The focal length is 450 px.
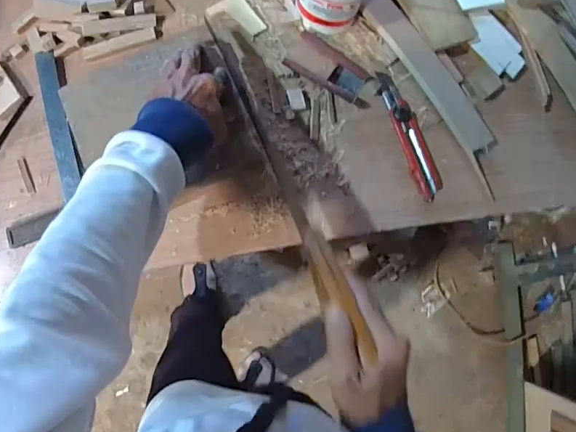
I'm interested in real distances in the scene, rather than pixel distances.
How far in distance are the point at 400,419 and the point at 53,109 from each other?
540 millimetres

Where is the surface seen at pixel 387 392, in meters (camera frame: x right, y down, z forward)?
(0.086, 0.141, 0.342)

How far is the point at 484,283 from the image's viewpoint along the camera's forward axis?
1.36 m

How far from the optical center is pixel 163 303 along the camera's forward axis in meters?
1.25

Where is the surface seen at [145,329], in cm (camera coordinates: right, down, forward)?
(-41.0, 32.4, 121.6)

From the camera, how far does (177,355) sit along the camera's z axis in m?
0.71

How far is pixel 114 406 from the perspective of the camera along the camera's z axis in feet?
3.78

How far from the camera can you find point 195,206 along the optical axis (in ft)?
1.72

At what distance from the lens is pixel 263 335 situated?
4.107ft

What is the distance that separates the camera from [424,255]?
52.32 inches

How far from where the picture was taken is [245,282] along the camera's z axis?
1266 millimetres

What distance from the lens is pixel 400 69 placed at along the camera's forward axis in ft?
1.90

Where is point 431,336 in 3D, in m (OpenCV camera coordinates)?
(0.473, 0.371, 1.362)
